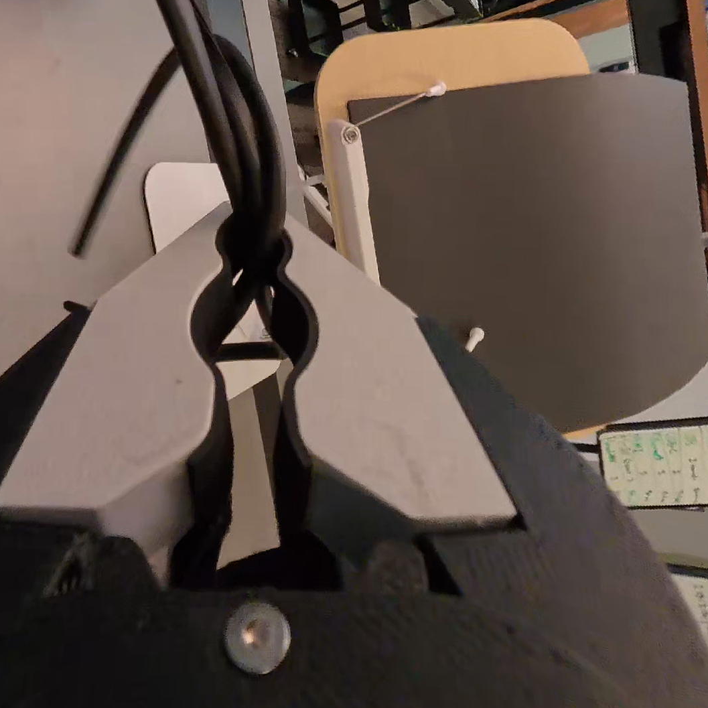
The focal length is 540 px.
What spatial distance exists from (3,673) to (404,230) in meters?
0.390

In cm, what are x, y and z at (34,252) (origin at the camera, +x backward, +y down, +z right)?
(-32.5, -6.8, -21.6)

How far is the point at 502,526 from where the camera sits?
0.235 feet

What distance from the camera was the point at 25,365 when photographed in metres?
0.077

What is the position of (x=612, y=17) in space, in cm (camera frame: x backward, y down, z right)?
(-226.1, -140.7, 104.7)

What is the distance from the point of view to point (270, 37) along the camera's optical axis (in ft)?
1.991

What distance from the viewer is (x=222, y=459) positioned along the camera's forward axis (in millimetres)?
84

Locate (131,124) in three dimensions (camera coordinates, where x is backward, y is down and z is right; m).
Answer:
(-0.373, -0.179, -0.173)

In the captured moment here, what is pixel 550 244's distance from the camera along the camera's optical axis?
47.0cm

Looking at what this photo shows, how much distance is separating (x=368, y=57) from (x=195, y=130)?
189mm

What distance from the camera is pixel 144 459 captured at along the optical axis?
69 millimetres

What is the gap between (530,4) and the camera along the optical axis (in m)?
1.753

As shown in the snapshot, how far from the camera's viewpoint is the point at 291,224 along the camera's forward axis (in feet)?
0.384

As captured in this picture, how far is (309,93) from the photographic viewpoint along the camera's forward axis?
6.614 feet
